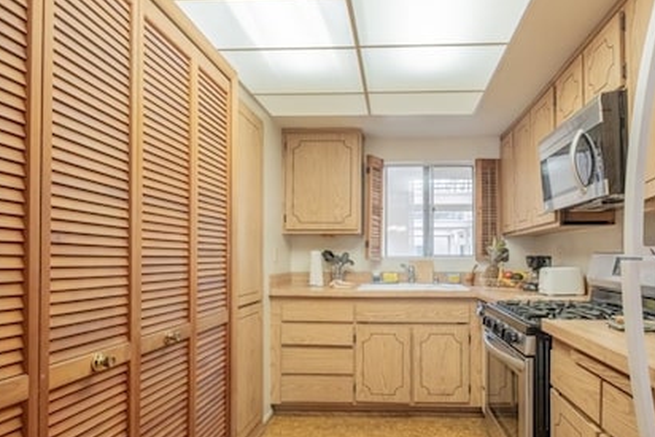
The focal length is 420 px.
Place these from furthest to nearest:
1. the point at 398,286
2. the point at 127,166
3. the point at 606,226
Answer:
the point at 398,286, the point at 606,226, the point at 127,166

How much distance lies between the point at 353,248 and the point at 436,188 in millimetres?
920

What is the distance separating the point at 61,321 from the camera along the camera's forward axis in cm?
104

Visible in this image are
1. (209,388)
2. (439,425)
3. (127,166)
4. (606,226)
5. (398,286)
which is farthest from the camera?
(398,286)

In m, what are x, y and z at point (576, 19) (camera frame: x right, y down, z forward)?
(1.07, -0.85, 1.73)

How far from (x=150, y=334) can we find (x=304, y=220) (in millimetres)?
2063

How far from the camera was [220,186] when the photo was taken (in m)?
1.91

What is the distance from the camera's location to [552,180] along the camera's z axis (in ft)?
6.59

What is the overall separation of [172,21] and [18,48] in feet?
2.34

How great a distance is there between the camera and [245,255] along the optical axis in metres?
2.64

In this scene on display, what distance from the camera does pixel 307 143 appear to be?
339cm

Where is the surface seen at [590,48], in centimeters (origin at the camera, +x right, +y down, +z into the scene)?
(120, -77, 181)

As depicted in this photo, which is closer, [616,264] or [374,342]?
[616,264]

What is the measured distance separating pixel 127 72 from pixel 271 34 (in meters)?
0.89

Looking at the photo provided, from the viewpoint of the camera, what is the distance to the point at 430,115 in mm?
2938

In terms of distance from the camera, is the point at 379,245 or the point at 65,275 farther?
the point at 379,245

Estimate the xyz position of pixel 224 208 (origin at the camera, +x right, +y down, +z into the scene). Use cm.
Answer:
(-44, -3, 195)

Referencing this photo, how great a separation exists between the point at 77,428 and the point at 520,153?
285 centimetres

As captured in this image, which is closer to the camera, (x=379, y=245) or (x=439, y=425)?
(x=439, y=425)

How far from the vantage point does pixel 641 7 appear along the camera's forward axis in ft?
4.49

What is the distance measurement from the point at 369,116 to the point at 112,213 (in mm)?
2123

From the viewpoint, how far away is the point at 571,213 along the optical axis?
7.08 feet

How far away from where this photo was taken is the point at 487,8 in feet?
5.64
